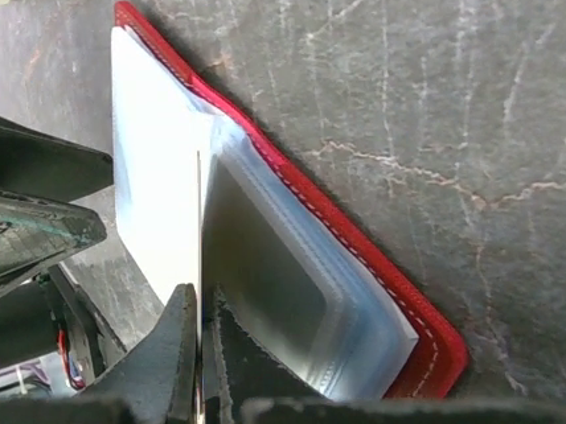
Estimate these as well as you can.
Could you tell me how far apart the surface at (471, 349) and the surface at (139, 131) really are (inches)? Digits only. 5.0
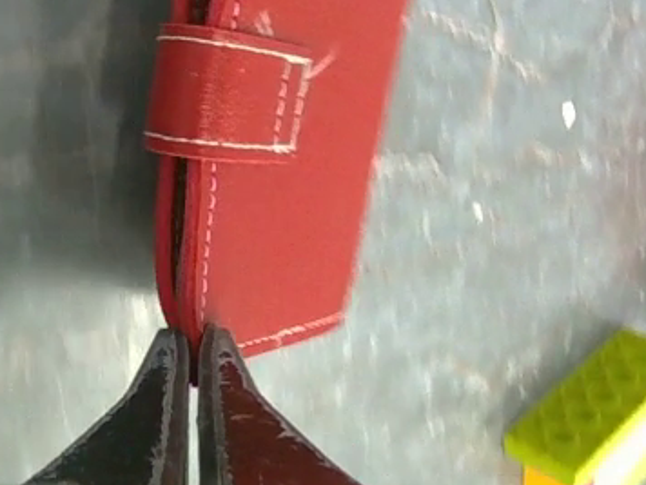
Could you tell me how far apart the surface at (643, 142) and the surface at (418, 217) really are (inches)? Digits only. 5.6
